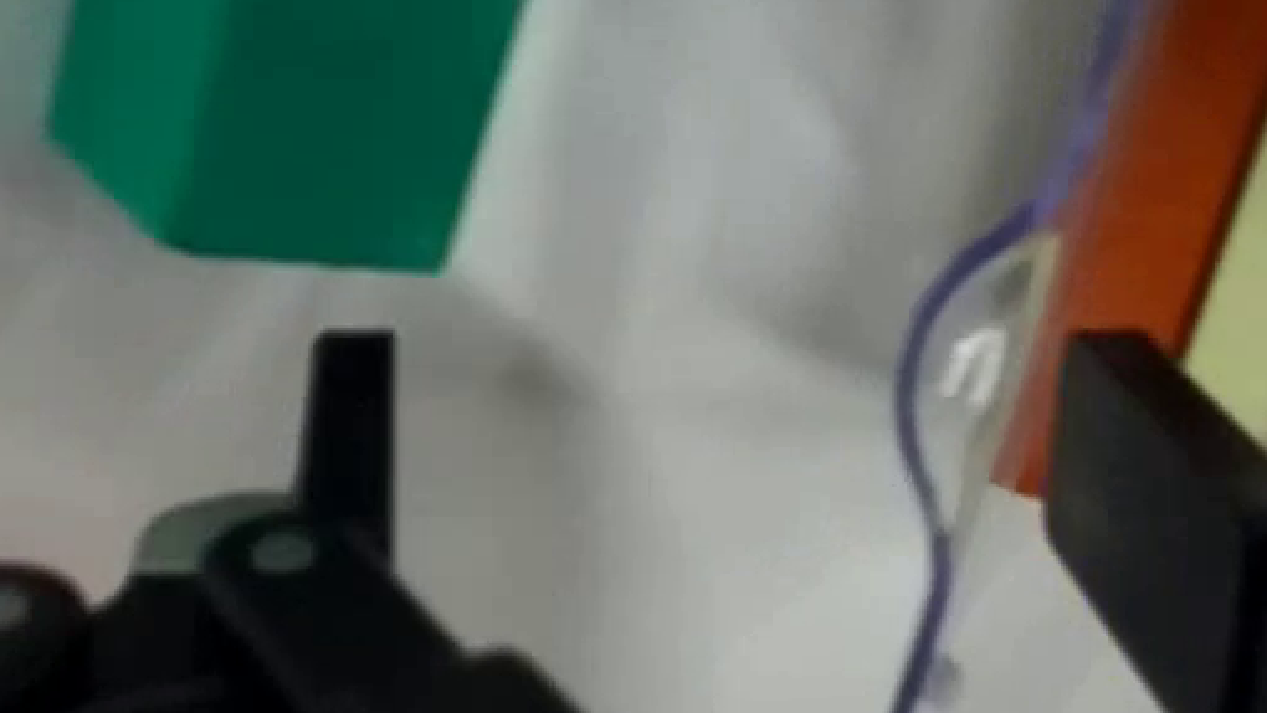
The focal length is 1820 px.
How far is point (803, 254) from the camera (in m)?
0.228
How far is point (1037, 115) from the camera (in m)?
0.239
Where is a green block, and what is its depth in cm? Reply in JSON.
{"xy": [329, 78], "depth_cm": 14.7}
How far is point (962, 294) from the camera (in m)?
0.247
